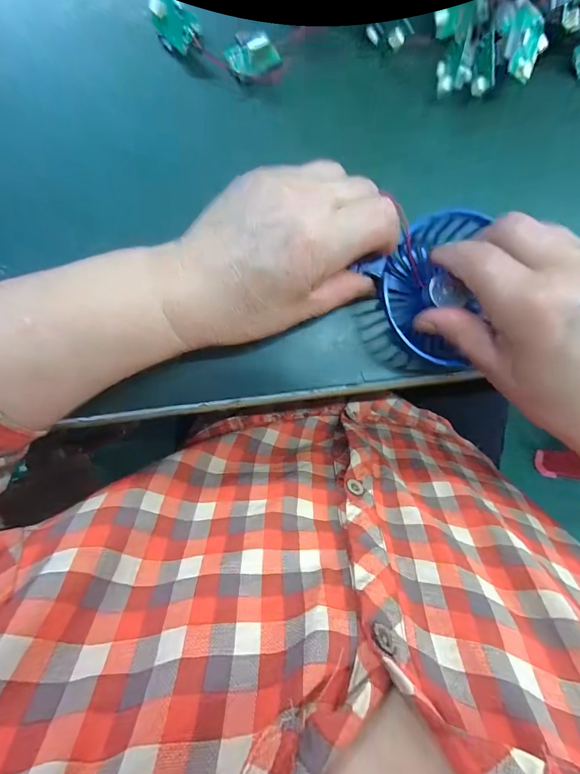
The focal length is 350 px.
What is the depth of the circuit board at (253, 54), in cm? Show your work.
Opposite edges: (228, 70), (274, 44)
Physical span ≈ 3.3 cm
Apparent span = sqrt((274 - 228)^2 + (70 - 44)^2) = 53 px
Distance from the camera = focal length * physical span / apparent span = 350 * 3.3 / 53 = 21.8 cm
